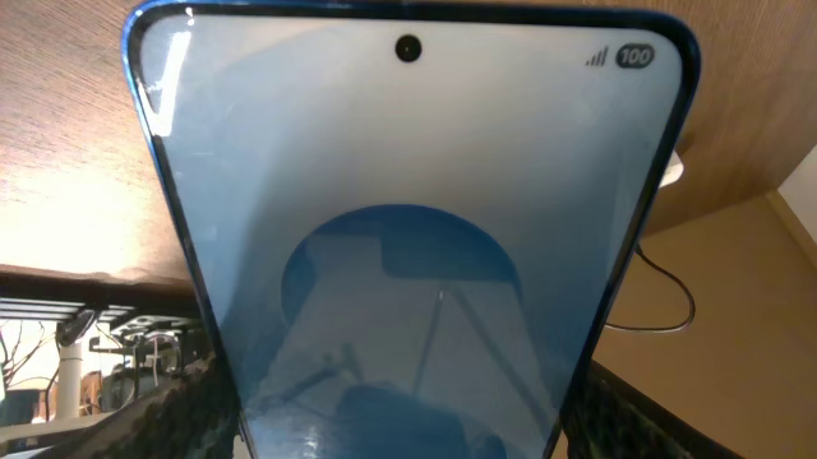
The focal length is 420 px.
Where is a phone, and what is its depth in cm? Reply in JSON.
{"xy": [412, 151], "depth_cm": 6.1}
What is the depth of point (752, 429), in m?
0.646
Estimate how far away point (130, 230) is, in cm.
33.3
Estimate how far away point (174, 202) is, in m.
0.067
